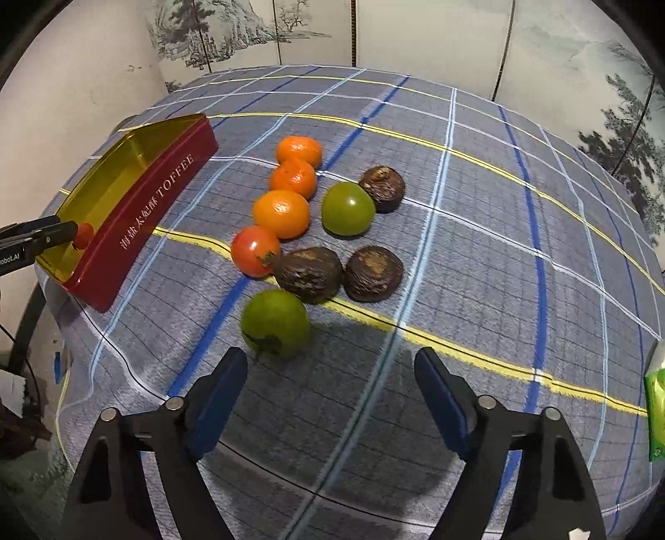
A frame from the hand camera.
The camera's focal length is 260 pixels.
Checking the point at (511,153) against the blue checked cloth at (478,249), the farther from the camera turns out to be the point at (511,153).
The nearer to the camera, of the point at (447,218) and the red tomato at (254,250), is the red tomato at (254,250).
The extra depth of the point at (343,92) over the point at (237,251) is 0.186 m.
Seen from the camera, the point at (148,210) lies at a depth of 0.184 m.
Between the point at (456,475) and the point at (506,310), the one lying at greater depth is the point at (506,310).
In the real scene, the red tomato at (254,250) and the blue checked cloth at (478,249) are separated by 0.160 m, point to point.
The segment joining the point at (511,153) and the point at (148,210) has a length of 0.427 m.
